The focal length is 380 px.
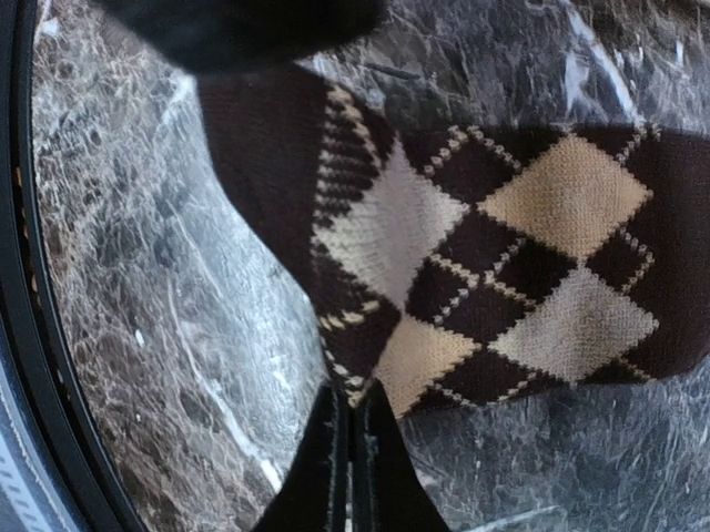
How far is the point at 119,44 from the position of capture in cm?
10.9

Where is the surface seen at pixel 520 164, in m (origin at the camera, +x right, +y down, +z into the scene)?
(0.047, -0.027, 0.090)

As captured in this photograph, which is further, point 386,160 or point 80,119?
point 80,119

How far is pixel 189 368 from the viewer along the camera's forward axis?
0.391ft

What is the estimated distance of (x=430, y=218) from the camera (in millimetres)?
94

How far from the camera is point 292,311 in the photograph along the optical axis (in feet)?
0.370

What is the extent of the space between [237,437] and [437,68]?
13.6cm

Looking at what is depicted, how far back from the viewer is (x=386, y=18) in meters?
0.099

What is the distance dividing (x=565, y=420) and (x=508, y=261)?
64 millimetres

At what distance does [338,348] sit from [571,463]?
104 millimetres

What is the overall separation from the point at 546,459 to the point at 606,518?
0.055 m

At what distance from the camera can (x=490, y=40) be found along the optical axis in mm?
96

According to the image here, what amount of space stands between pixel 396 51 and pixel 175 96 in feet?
0.237

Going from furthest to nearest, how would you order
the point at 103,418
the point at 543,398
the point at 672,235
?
1. the point at 103,418
2. the point at 543,398
3. the point at 672,235

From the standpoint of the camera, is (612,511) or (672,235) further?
(612,511)

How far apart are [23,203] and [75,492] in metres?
0.144

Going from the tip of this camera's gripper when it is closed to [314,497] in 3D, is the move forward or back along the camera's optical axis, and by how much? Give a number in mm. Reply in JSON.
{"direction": "back", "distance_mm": 35}

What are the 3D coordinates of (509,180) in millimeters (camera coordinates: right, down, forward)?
(43, -23, 91)

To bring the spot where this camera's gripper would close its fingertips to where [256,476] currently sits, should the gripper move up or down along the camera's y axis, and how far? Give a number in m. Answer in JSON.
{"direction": "down", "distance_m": 0.046}

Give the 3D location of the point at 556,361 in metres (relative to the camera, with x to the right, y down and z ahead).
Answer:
(0.061, 0.027, 0.095)

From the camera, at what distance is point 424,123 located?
0.334 feet

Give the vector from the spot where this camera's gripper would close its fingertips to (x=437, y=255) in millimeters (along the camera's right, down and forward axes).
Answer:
(23, -33, 15)

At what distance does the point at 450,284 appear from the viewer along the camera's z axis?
9.6 cm

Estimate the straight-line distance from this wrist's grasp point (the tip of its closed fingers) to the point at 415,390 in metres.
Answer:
0.026

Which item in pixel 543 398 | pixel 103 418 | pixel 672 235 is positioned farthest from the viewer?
pixel 103 418

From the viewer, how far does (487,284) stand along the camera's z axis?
9.5 cm

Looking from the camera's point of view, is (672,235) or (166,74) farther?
(166,74)
